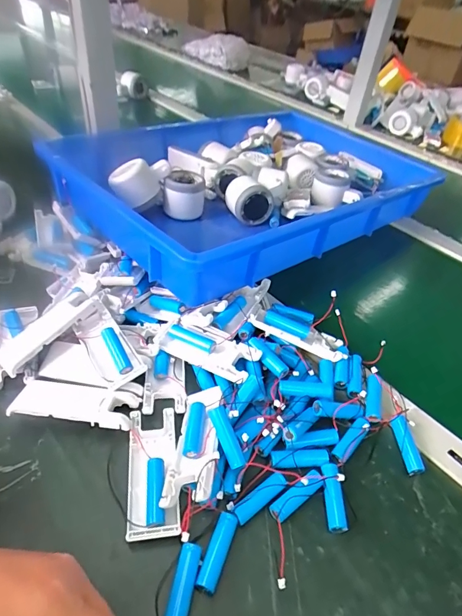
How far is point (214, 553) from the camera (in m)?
0.277
